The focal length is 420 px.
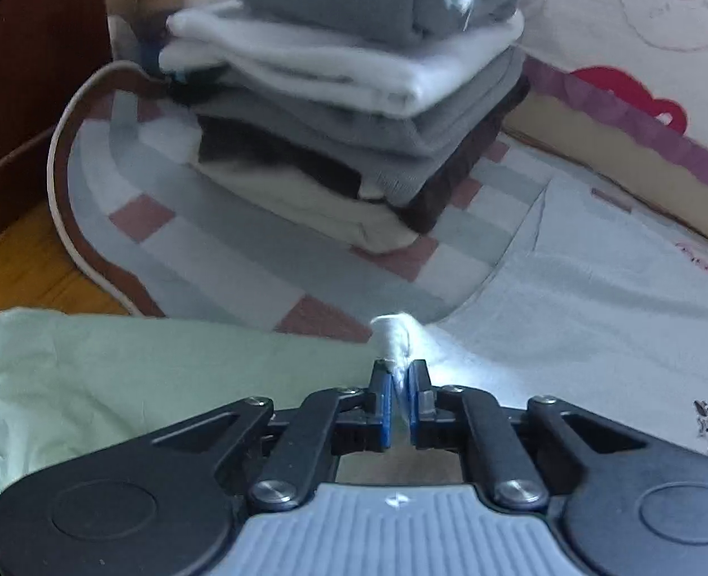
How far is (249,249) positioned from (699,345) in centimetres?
46.7

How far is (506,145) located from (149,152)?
47.9 cm

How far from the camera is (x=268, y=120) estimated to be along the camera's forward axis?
1.056ft

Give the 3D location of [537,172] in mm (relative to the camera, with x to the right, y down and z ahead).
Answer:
(240, -154, 507)

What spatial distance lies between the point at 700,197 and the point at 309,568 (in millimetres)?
740

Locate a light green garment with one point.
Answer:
(136,374)

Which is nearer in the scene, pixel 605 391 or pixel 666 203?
pixel 605 391

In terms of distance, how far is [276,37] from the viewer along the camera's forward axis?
26.1 cm

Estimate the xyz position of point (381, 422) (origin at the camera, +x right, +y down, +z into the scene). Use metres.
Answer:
(0.006, 0.033, 0.099)

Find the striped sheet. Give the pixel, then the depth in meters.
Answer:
[209,238], 0.382 meters

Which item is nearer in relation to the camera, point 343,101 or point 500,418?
point 500,418

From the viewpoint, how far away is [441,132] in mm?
271

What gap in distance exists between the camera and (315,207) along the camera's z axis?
1.252 feet

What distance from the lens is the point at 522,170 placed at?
0.504 m

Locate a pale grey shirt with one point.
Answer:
[615, 329]

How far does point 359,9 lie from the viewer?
231 mm

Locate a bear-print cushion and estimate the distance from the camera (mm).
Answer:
(699,36), 356 mm

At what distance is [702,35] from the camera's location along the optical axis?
0.351 m

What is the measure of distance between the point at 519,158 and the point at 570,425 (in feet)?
1.705

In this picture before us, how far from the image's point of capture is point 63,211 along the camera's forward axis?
14.84 inches

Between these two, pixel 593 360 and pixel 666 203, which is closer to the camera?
pixel 593 360
